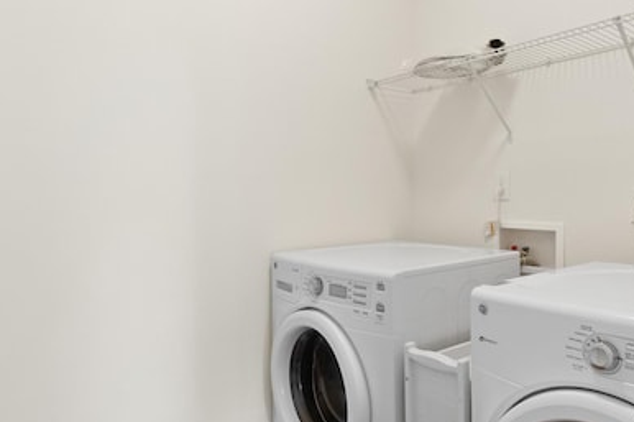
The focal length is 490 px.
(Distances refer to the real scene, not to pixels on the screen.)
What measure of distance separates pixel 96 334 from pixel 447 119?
62.2 inches

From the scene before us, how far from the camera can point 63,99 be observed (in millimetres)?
1432

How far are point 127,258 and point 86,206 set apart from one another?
0.64ft

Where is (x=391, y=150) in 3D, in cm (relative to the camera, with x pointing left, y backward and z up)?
(-35, -223, 28)

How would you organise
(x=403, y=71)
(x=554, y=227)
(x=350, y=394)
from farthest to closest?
(x=403, y=71)
(x=554, y=227)
(x=350, y=394)

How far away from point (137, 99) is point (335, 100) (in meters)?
0.81

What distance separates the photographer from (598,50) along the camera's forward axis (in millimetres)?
1567

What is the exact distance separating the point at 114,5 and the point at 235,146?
1.84 ft

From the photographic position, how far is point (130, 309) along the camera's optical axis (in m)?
1.54

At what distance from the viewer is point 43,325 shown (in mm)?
1406

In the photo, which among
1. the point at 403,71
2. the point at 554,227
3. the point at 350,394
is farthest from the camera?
the point at 403,71

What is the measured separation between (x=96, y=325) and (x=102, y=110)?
0.63 meters

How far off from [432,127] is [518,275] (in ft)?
2.74

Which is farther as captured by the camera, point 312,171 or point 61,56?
point 312,171

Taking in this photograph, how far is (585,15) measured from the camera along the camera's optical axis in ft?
5.25

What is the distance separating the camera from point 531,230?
5.89ft

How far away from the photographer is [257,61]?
71.0 inches

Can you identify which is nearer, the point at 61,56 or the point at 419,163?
the point at 61,56

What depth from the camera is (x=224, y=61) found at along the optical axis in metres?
1.73

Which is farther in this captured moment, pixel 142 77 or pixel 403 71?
pixel 403 71

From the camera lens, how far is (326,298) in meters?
1.50

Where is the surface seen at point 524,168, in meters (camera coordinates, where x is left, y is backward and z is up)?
(-0.80, -1.81, 0.16)

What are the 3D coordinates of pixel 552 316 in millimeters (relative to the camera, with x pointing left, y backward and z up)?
(-433, -861, -192)
